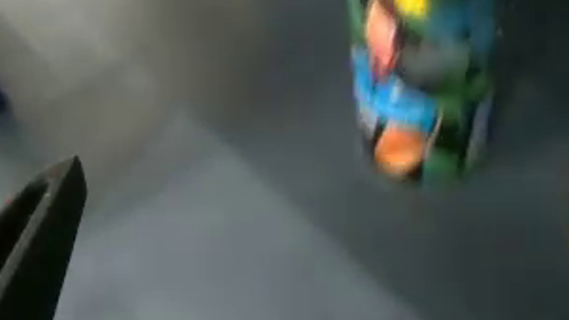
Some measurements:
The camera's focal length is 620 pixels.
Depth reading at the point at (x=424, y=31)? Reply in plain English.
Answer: About 23.9 cm.
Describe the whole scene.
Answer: The photo is blurred and shows a grey surface with lighter and darker areas. A multicoloured object with patches of blue, green, orange and yellow is at the upper right, cut off by the top edge. A dark, pointed gripper finger reaches in from the lower left.
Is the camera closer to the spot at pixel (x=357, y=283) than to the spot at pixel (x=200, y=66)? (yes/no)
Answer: yes
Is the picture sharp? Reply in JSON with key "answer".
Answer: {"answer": "no"}
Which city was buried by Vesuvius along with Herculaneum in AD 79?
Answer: Pompeii was buried along with Herculaneum.
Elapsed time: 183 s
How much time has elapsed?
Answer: 183 seconds
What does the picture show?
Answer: A blurry view of a grey surface with a colourful, rounded object near the top and a dark gripper finger at the left edge.
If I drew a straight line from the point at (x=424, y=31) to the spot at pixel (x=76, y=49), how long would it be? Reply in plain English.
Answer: I'd say 30.2 cm.
